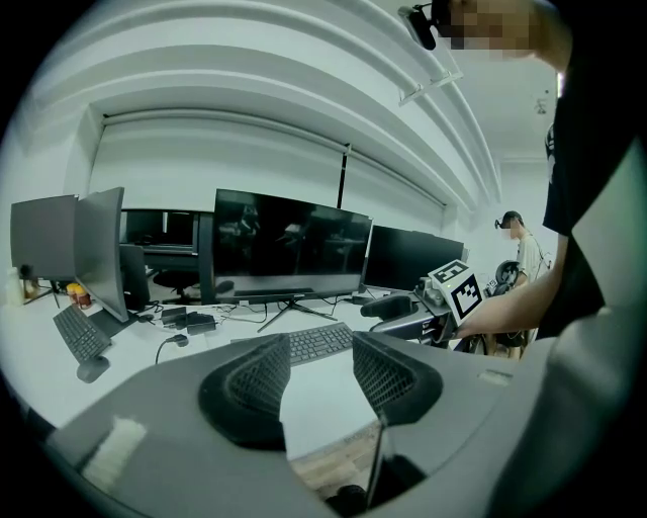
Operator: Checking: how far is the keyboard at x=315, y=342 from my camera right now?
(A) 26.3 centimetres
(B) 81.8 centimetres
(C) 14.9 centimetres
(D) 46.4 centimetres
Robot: (D) 46.4 centimetres
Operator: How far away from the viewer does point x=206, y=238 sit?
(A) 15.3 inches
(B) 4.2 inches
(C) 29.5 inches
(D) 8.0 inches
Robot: (C) 29.5 inches
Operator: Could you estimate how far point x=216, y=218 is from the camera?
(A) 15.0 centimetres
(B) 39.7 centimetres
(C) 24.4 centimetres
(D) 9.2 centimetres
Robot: (B) 39.7 centimetres
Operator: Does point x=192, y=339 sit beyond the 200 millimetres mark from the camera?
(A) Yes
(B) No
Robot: (A) Yes
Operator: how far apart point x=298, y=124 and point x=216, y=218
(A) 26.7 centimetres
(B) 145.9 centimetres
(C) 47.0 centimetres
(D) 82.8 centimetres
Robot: (D) 82.8 centimetres
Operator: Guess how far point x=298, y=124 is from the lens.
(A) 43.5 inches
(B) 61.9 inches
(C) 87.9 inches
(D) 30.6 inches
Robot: (D) 30.6 inches
